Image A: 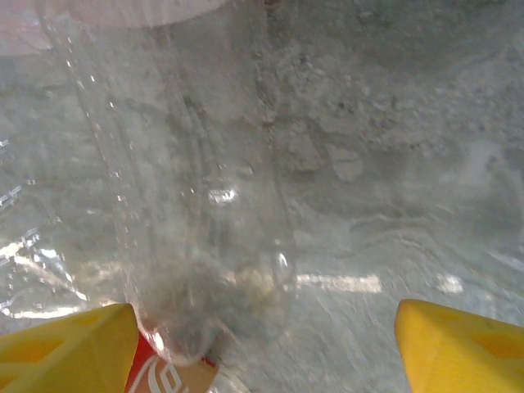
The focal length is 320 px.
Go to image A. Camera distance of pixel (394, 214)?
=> 125mm
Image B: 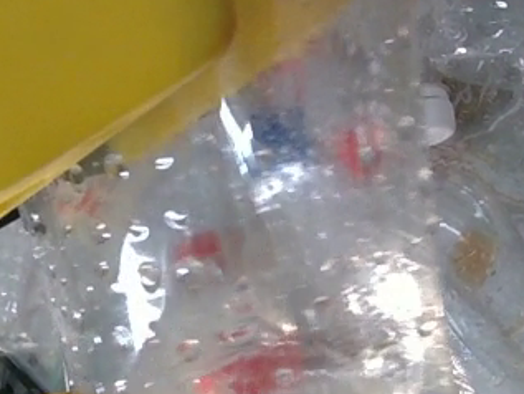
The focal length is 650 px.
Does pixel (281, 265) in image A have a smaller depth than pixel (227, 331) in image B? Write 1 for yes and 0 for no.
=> 0
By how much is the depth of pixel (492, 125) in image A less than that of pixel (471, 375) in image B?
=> 172mm
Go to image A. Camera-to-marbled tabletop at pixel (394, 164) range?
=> 121mm
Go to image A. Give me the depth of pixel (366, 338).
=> 141mm
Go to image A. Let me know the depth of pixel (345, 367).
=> 148mm
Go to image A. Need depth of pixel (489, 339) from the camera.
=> 70mm
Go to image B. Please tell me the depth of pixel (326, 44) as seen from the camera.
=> 73mm
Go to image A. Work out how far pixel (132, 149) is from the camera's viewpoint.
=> 150mm
